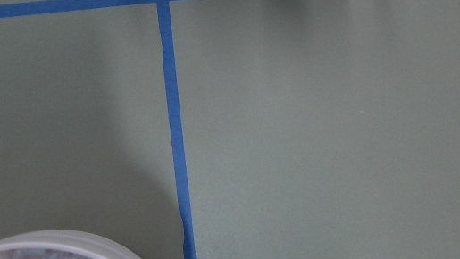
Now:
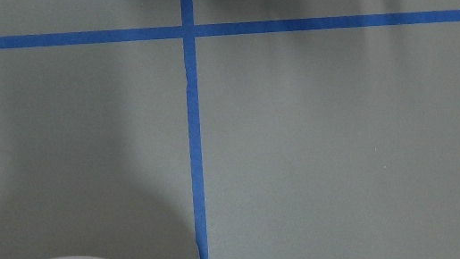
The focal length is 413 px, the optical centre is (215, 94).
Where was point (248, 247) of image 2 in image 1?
[234, 217]
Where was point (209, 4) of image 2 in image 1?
out of view
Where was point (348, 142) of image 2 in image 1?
[333, 105]
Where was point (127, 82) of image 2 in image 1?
[100, 51]
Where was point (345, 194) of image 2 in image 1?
[331, 158]
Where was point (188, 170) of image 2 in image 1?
[168, 139]
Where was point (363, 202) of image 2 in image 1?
[351, 166]
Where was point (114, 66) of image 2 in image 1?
[86, 34]
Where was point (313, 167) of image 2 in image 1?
[298, 132]
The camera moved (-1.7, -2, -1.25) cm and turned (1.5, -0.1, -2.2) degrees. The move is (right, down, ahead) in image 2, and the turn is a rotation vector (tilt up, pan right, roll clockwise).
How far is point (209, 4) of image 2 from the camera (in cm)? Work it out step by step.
Same point in image 1: out of view, so can't triangulate
Estimated depth ≈ 34.9 cm
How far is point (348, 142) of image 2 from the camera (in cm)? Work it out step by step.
Same point in image 1: (333, 105)
Lens distortion: small
Corrected for the turn = (333, 105) rotated by (-1.5, 0.1, 2.2) degrees = (333, 120)
Disparity in y = 120 - 142 = -22 px
Pixels from centre = 120 - 94 = 26 px
Depth = (focal length × move down - pixels from centre × move ahead) / disparity = (413 × (-2) - 26 × (-1.25)) / (-22) = (-826 - (-32.5)) / (-22) = -793.5 / (-22) = 36.1 cm
